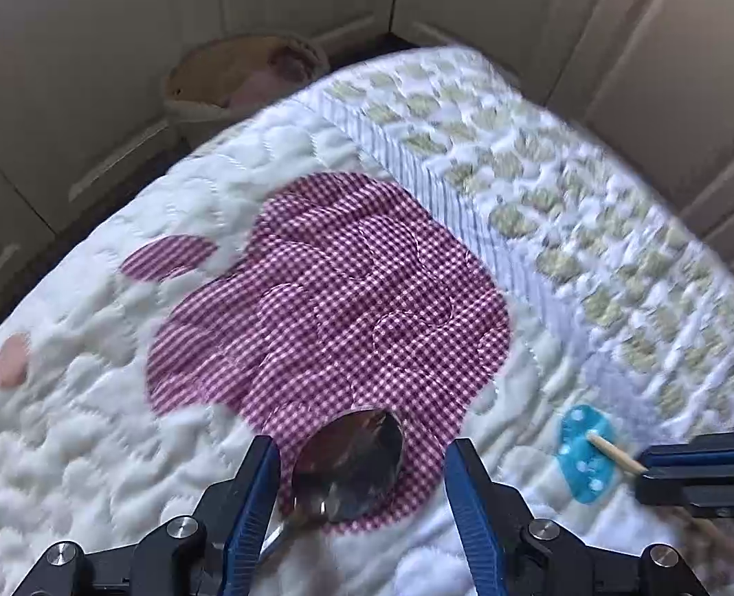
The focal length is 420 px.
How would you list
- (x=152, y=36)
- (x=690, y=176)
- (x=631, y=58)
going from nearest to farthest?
(x=152, y=36) < (x=631, y=58) < (x=690, y=176)

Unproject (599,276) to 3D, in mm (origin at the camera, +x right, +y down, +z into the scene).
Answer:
(99, -12, 162)

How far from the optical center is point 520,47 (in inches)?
29.73

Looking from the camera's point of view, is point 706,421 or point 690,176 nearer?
point 706,421

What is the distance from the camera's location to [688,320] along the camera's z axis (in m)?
0.159

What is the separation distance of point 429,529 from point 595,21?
2.836 feet

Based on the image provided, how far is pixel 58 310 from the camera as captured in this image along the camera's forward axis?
0.132 meters

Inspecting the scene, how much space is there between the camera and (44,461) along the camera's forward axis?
0.368ft

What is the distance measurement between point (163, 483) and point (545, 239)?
0.172m

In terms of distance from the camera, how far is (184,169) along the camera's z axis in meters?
0.165

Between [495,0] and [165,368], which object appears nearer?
[165,368]

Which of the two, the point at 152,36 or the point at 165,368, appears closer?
the point at 165,368

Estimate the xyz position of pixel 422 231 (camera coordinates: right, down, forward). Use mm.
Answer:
(22, -27, 166)

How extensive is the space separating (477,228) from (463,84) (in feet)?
0.328

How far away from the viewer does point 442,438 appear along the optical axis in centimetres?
13.1

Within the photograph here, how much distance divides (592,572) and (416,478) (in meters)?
0.073

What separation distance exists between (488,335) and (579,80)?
32.57 inches

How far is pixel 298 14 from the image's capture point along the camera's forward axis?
0.727 m

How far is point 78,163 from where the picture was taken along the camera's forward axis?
59.4cm

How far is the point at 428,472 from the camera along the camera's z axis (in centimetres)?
12.6

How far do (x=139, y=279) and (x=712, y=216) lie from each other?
93.6 cm

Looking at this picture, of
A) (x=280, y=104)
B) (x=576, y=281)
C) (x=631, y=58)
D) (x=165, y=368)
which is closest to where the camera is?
(x=165, y=368)

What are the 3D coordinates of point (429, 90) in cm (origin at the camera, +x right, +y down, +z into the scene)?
(3.3, -11.0, 20.3)
